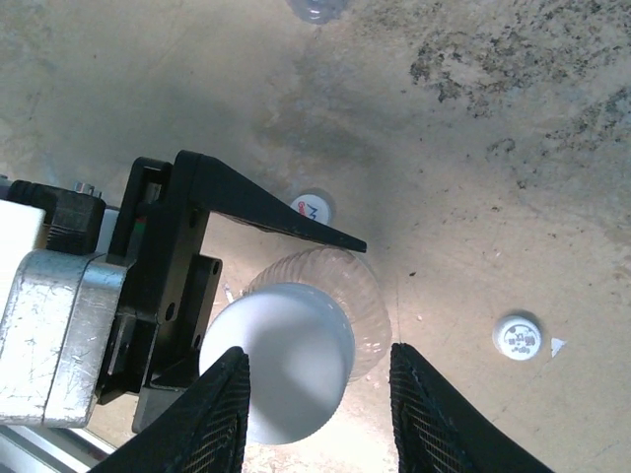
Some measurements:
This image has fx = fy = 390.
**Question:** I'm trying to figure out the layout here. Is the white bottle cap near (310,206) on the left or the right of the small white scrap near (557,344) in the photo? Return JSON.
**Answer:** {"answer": "left"}

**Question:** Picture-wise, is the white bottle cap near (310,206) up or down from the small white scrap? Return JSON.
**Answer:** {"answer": "up"}

